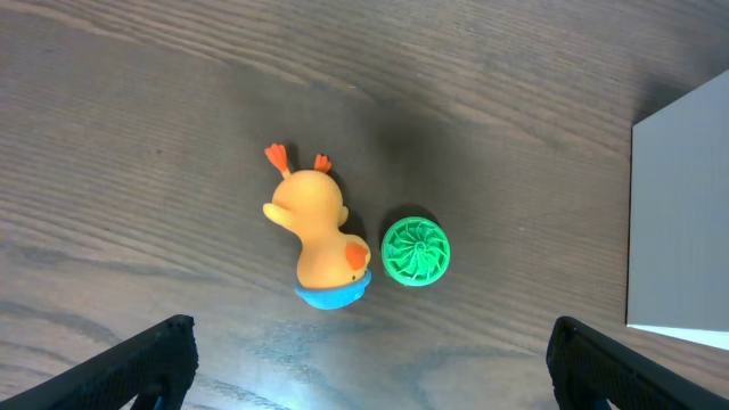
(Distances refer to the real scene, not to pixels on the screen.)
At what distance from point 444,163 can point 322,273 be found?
14.9 cm

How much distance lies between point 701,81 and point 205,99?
1.579ft

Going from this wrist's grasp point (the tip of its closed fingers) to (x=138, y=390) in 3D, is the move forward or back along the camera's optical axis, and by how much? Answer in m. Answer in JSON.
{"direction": "back", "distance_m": 0.021}

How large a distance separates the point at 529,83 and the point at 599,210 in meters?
0.13

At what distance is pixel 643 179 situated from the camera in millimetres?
319

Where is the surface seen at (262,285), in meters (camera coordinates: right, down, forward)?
(-0.080, 0.061, 0.284)

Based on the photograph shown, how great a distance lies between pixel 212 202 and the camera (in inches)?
11.68

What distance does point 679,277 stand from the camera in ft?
0.85

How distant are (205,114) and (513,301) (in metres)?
0.30

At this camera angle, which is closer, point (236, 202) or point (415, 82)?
point (236, 202)

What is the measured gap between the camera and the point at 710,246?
0.24 meters

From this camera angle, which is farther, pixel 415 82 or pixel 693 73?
pixel 693 73

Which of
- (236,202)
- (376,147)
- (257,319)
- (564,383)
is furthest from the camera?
(376,147)

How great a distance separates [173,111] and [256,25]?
0.364ft

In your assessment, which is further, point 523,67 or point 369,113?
point 523,67

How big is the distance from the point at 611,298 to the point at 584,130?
0.15m

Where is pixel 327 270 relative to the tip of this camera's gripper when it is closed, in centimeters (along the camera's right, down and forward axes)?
(-2.5, 0.9, 14.9)

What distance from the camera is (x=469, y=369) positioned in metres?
0.28

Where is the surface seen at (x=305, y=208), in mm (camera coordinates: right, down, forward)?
(-43, 2, 256)

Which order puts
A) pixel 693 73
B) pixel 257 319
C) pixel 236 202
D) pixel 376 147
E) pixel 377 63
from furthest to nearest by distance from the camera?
pixel 693 73 > pixel 377 63 > pixel 376 147 > pixel 236 202 > pixel 257 319

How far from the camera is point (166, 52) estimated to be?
1.074ft

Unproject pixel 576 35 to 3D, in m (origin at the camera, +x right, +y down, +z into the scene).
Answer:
(0.212, -0.172, 0.371)

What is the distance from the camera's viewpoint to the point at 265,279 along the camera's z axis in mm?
285

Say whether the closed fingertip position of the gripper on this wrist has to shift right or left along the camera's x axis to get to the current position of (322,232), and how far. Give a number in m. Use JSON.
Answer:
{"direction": "left", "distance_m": 0.030}

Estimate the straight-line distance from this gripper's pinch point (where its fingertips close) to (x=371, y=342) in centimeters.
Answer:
19.8

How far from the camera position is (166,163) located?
302 millimetres

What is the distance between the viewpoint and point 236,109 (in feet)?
1.05
